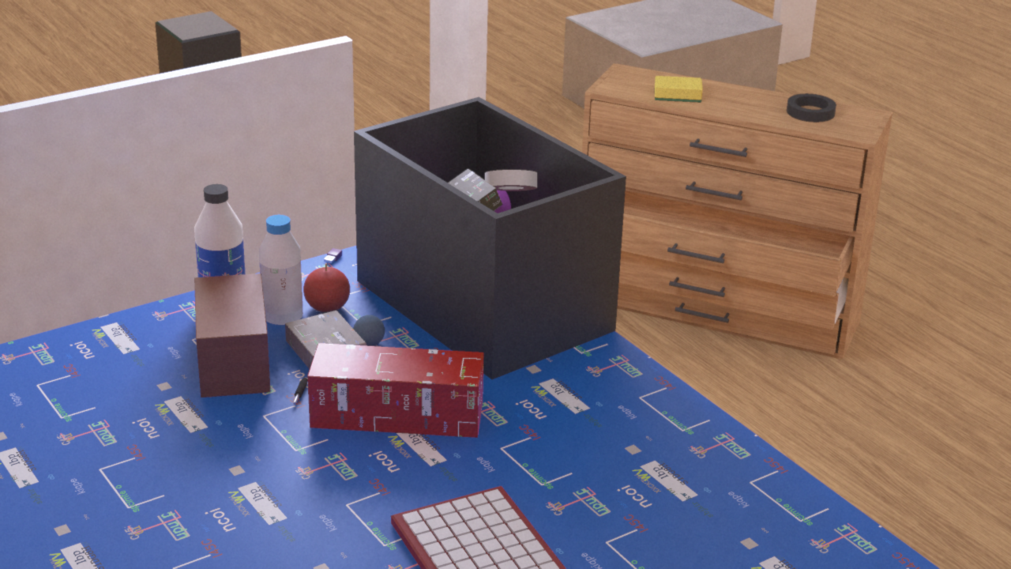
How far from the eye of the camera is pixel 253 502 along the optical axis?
1.74m

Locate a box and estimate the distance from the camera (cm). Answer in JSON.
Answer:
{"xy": [319, 332], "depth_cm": 199.4}

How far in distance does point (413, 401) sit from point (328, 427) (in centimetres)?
10.7

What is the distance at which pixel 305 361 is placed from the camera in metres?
1.98

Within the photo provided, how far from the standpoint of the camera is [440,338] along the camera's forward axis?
79.94 inches

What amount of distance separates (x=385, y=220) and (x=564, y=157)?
241 millimetres

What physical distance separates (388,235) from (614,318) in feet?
1.01

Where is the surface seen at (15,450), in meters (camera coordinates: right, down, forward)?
(-0.551, 0.186, 1.808)

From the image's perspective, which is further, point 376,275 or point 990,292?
point 990,292

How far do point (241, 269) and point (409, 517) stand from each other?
49.9 cm

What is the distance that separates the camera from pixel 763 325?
378.4cm

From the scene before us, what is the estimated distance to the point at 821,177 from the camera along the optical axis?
140.05 inches

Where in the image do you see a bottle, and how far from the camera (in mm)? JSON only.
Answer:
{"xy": [281, 272], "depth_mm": 2023}

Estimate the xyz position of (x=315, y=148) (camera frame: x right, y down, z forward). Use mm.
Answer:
(-302, -215, 2552)

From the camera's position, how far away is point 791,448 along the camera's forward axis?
3437 mm

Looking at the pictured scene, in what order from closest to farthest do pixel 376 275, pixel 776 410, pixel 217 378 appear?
1. pixel 217 378
2. pixel 376 275
3. pixel 776 410

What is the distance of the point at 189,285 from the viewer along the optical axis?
8.294 feet

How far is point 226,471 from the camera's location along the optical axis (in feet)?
5.85
